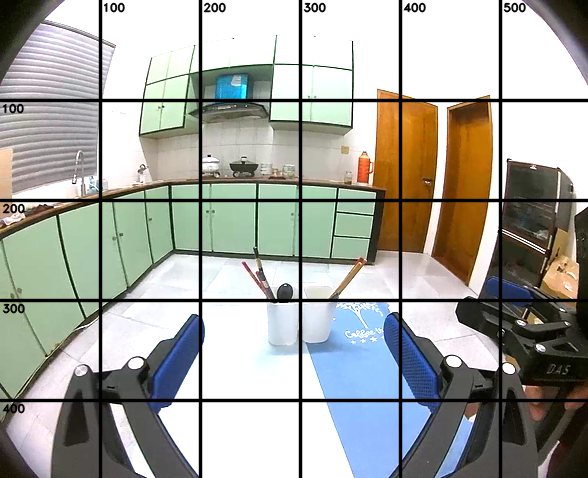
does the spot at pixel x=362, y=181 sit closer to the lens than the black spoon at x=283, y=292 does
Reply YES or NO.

NO

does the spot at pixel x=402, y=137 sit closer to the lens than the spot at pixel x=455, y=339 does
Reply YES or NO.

NO

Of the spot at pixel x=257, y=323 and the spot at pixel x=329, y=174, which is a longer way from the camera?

the spot at pixel x=329, y=174

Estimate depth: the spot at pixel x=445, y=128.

about 208 cm

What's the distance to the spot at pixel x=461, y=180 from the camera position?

about 213 cm

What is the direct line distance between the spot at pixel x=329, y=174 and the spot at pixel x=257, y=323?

about 224 cm

